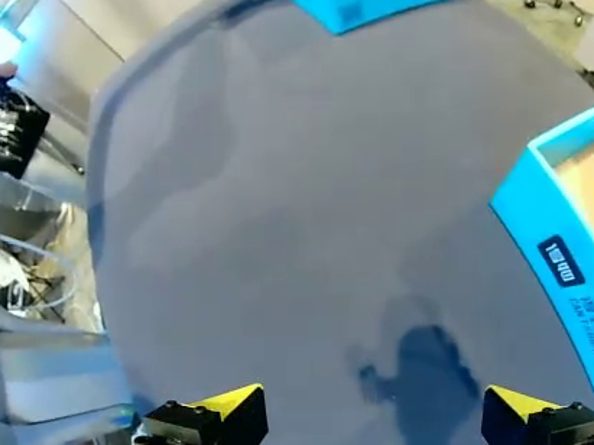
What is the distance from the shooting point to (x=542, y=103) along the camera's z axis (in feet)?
1.09

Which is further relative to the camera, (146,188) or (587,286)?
(146,188)

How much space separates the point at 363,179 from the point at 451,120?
0.15 m

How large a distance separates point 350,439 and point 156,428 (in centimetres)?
31.7

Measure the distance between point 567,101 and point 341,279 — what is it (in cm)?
46.0

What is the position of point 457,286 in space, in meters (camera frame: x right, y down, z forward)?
(0.182, 0.070, 0.306)

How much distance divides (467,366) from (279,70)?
0.55 meters

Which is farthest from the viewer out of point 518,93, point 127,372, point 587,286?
point 127,372

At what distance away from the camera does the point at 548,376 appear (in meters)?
0.23

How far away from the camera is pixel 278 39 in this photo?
21.28 inches

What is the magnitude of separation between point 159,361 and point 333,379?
11.34 inches

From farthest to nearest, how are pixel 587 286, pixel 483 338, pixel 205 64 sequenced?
pixel 205 64 > pixel 483 338 > pixel 587 286

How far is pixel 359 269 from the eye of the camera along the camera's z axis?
1.152ft

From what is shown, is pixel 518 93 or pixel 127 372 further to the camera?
pixel 127 372

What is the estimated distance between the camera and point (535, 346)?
25.0 cm

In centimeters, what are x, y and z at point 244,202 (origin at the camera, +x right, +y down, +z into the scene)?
(-7.5, -2.9, 43.5)

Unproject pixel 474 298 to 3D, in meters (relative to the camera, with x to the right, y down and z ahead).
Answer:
(0.200, 0.083, 0.294)

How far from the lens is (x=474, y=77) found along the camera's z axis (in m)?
0.38

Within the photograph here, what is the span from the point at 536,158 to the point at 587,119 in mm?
93

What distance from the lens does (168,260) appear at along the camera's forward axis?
1.508 ft

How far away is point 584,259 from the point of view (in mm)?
172

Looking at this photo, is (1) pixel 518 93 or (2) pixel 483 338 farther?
(1) pixel 518 93

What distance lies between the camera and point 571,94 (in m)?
0.32
